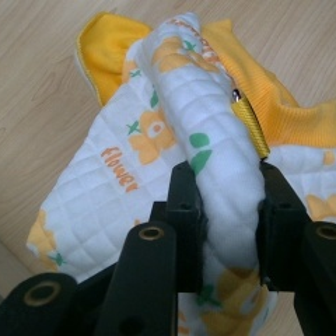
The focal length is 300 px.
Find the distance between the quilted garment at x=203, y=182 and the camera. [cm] around 8.6 cm
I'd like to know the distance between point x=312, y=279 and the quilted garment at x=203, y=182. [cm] around 3.7 cm
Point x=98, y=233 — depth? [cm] around 10.6 cm
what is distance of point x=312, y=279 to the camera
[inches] around 2.6 in
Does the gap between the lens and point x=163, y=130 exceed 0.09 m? yes
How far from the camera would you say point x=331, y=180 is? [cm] around 12.5 cm
